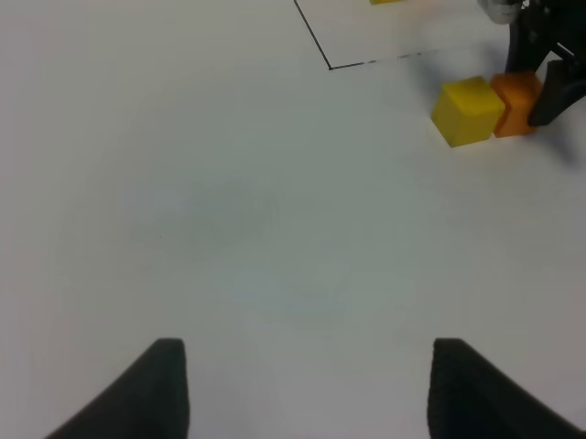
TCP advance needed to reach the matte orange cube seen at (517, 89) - 0.37m
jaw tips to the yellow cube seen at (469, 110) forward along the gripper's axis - 0.35m
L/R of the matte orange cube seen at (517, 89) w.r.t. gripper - right
